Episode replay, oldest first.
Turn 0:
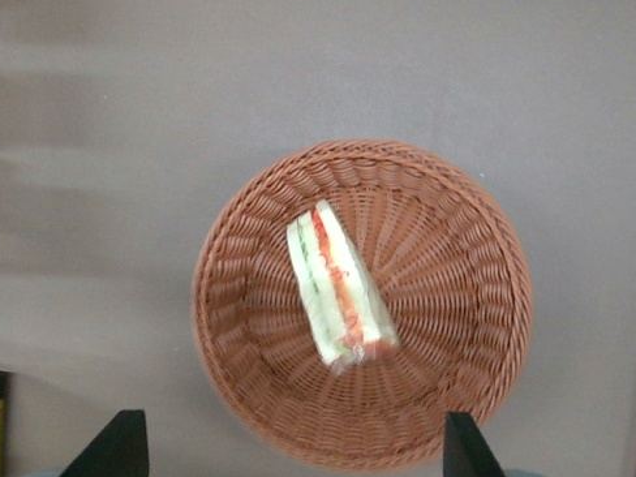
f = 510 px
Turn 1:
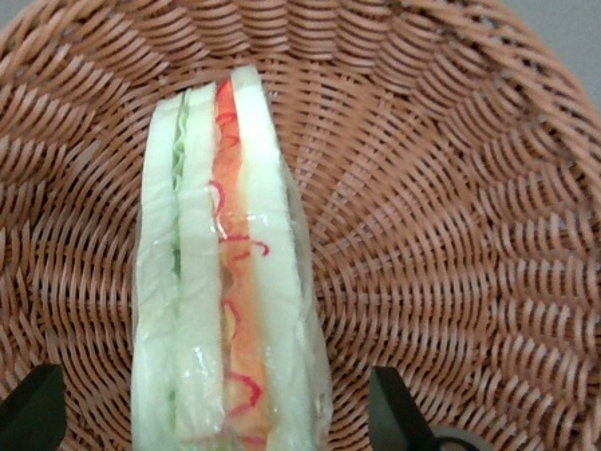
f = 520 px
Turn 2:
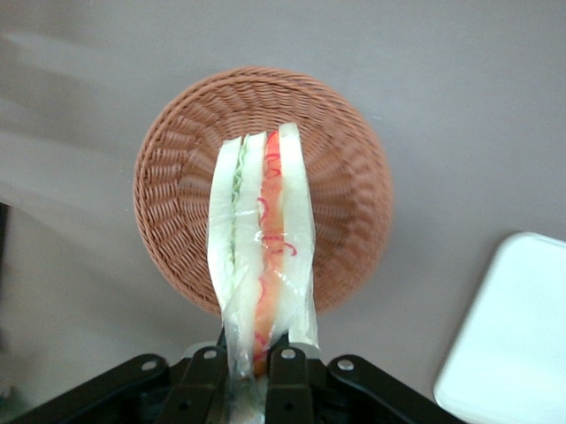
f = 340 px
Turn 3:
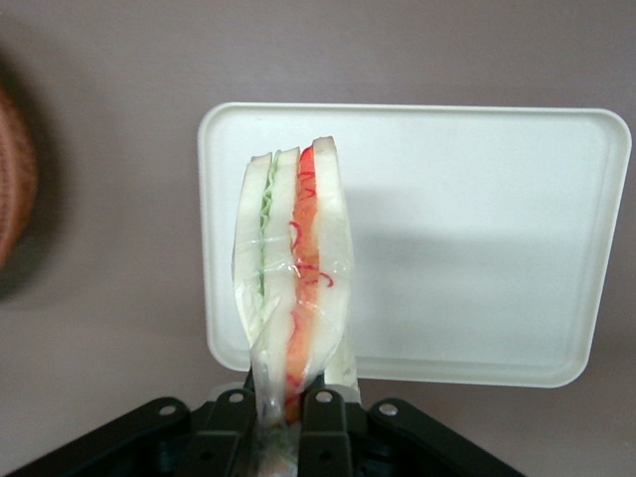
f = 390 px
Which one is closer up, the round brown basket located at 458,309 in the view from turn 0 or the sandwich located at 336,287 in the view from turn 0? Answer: The sandwich.
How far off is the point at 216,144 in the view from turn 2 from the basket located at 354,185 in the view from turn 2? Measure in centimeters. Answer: 17.4 centimetres.
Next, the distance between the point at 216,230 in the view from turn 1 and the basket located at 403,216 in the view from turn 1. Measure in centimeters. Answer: 10.7 centimetres.
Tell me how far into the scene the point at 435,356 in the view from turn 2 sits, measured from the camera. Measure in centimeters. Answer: 45.8 centimetres.
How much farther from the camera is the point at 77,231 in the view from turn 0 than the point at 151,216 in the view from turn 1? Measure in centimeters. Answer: 34.4 centimetres.
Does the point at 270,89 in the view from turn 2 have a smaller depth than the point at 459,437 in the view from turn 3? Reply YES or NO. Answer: NO.
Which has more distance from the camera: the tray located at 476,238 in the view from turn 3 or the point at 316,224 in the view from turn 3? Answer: The tray located at 476,238 in the view from turn 3.
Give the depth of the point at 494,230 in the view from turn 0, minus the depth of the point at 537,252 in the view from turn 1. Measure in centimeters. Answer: 18.6 centimetres.
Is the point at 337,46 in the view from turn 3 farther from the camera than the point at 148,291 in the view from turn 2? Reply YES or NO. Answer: NO.
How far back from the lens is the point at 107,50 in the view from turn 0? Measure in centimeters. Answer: 49.6 centimetres.
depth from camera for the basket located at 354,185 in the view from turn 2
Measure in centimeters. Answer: 40.2 centimetres.
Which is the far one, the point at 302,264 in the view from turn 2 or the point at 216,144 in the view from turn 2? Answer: The point at 216,144 in the view from turn 2.
